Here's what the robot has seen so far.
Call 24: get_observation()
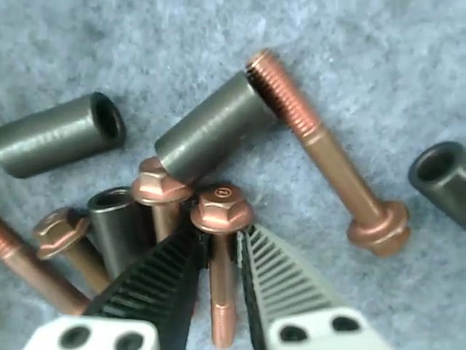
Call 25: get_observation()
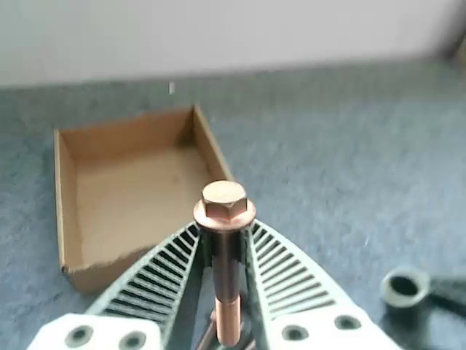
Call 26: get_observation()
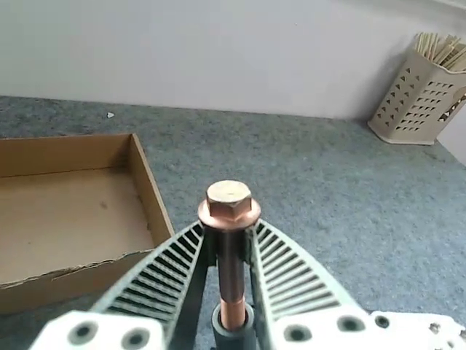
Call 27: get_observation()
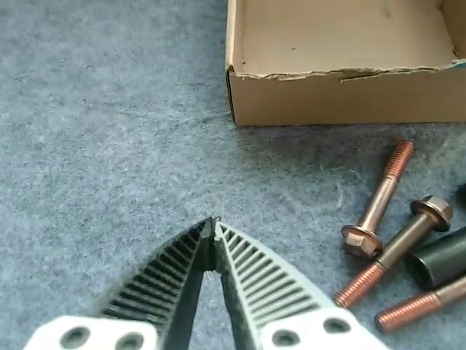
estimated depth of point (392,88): 6 inches
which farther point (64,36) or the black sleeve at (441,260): point (64,36)
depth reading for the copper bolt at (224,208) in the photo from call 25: 4 inches
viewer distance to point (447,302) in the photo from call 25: 6 inches
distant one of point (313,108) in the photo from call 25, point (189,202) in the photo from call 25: point (313,108) in the photo from call 25
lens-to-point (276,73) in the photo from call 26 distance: 21 inches
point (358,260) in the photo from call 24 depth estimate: 5 inches
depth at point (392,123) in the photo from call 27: 8 inches
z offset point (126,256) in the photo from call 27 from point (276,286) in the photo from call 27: 3 inches
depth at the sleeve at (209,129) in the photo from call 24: 4 inches
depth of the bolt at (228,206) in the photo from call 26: 4 inches
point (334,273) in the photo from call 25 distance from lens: 12 inches
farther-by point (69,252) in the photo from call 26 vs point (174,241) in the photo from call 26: 7 inches
